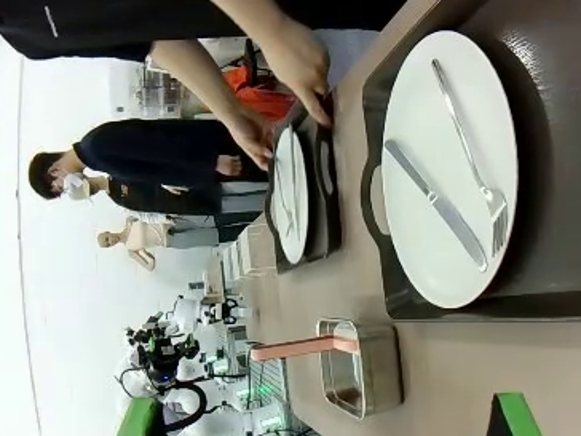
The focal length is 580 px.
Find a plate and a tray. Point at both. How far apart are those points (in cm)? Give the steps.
Plate: at (434, 259), depth ≈ 56.6 cm
Tray: at (522, 0), depth ≈ 41.5 cm
Gap across the image ≈ 21.4 cm
Depth gap = 56.6 − 41.5 = 15.1 cm
Total distance = √(gap across the image² + depth gap²) = √(21.4² + 15.1²) = 26.2 cm
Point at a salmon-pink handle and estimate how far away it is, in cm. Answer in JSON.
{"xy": [316, 344], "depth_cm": 74.2}
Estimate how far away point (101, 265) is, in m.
4.243
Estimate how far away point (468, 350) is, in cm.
55.2
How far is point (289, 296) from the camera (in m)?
1.262
